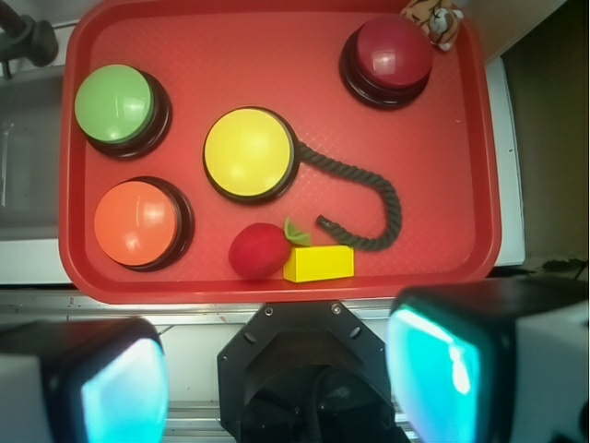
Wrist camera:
**In the actual world, the spot at 163,256 is how far from the spot at 245,44? [millimetres] A rough figure will do.**
216

**Can you see a green leaf? True or false?**
True.

**So is the round orange domed button near 136,221 further from the camera than 100 millimetres, would you say? True or false?**
True.

**Is the small striped tiger toy near 433,19 out past 600 millimetres from the camera? True or false?**
False.

**Could you work out the distance between the spot at 255,328 and the spot at 197,363? [millimetres] A rough figure will do.**
68

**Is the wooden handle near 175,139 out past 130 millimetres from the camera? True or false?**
Wooden handle not found.

